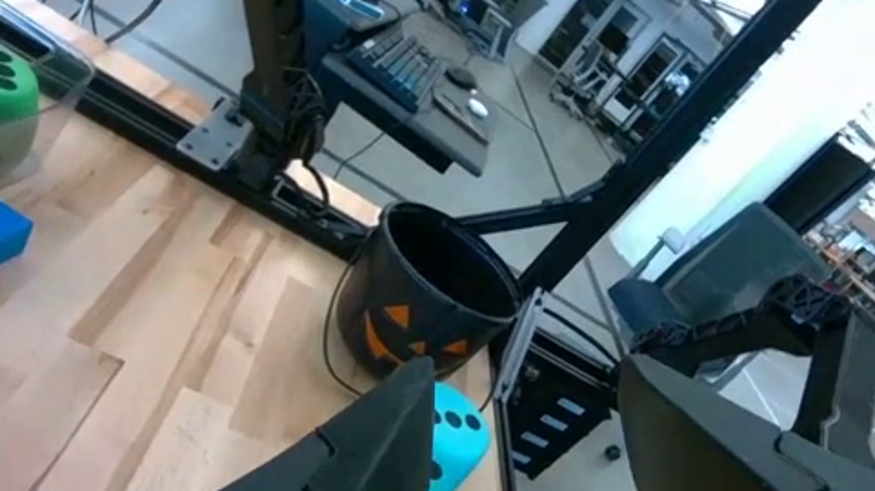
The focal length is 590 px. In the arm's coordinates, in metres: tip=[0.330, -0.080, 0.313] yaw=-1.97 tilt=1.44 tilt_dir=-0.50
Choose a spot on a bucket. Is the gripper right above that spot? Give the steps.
Bucket: pixel (430, 299)
Going straight down, the gripper lands: below the image
Offset right in the image ~ 0.079 m
Offset up in the image ~ 0.363 m
Image right, in the arm's axes = (cos(yaw), sin(yaw)) = (cos(-1.97), sin(-1.97)) = (-0.389, -0.921)
Image up, in the arm's axes = (-sin(yaw), cos(yaw)) = (0.921, -0.389)
Move = offset right * image right + offset up * image up = 0.079 * (-0.389, -0.921) + 0.363 * (0.921, -0.389) = (0.304, -0.214) m
Goal = tip + move = (0.330, -0.080) + (0.304, -0.214) = (0.634, -0.294) m
Distance to move = sqrt(0.304**2 + (-0.214)**2) = 0.372 m
Lined up (within 0.02 m)? 0.372 >= 0.02, so no
